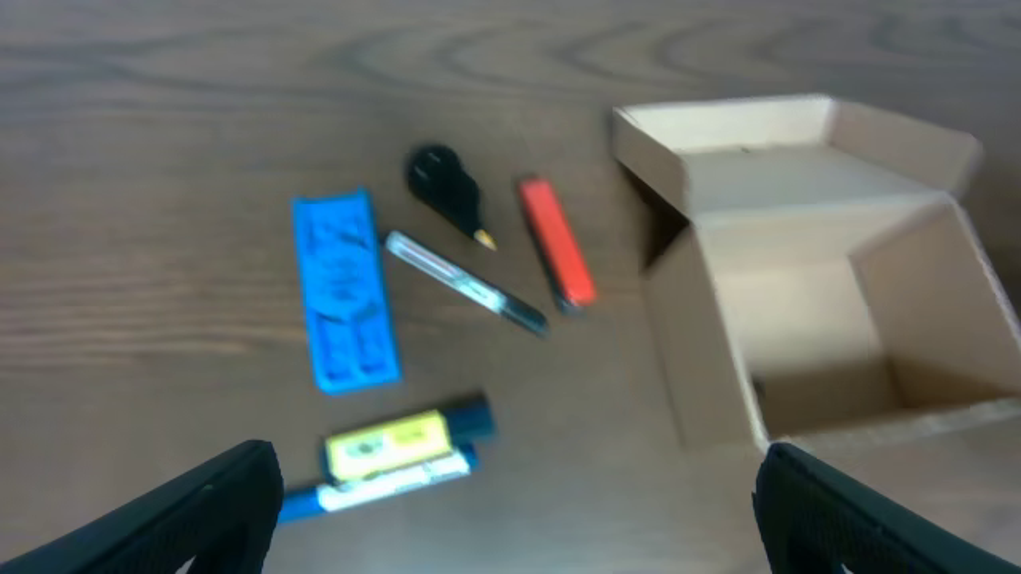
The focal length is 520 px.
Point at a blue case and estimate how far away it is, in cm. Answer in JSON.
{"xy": [353, 345], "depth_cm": 35.2}
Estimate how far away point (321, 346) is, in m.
0.350
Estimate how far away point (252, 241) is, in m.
0.388
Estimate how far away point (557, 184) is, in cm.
43.1
